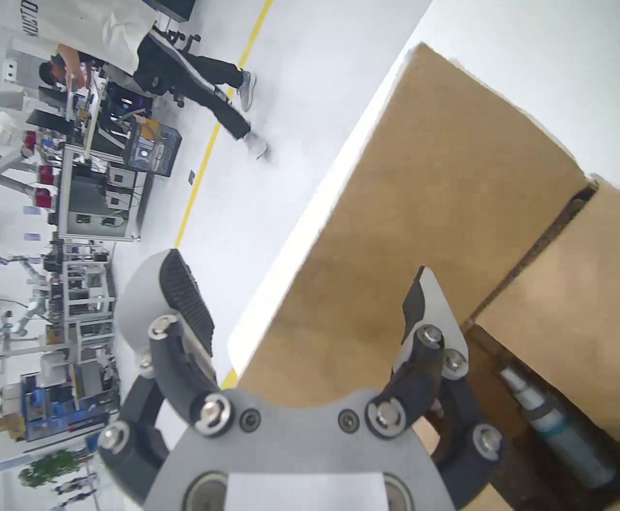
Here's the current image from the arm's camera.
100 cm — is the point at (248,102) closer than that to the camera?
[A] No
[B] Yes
A
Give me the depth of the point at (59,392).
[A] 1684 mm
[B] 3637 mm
B
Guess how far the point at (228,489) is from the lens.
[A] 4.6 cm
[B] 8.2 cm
A
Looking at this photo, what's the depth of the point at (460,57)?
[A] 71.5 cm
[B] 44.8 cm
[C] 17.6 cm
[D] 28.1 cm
D
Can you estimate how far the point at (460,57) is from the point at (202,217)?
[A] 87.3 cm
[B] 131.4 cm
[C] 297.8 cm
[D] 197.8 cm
D
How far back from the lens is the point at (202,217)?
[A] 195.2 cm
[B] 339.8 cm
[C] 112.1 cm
A
